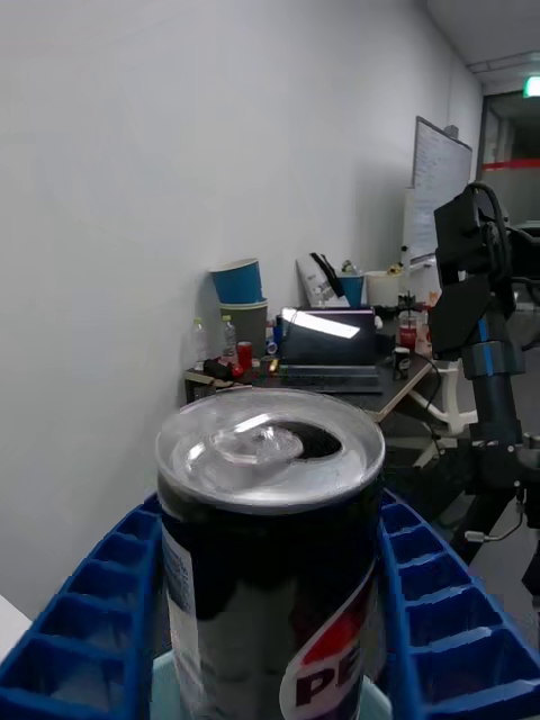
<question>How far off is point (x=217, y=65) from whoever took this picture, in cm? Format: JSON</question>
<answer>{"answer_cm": 163.2}</answer>
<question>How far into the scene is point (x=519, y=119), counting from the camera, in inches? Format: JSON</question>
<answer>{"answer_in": 228.4}</answer>
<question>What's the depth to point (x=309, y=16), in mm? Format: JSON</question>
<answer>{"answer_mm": 2079}</answer>
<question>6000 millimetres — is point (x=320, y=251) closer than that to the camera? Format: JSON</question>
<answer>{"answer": true}</answer>
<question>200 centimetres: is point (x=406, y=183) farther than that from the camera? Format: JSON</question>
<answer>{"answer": true}</answer>
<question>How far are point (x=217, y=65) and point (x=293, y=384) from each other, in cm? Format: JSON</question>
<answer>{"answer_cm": 121.9}</answer>
